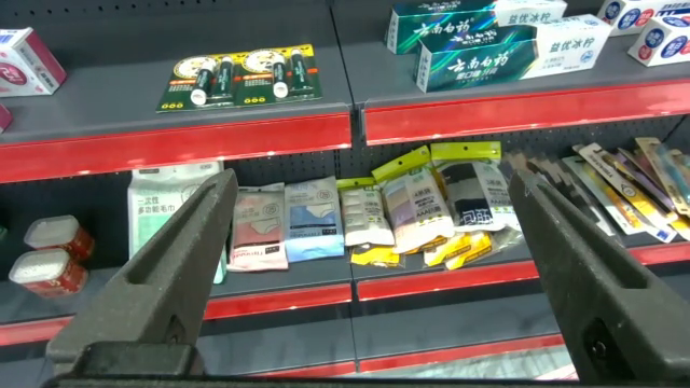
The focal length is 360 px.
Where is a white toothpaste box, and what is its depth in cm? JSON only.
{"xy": [32, 71], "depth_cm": 39.7}
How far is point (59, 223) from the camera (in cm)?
71.6
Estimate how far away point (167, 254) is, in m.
0.087
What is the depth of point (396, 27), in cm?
43.4
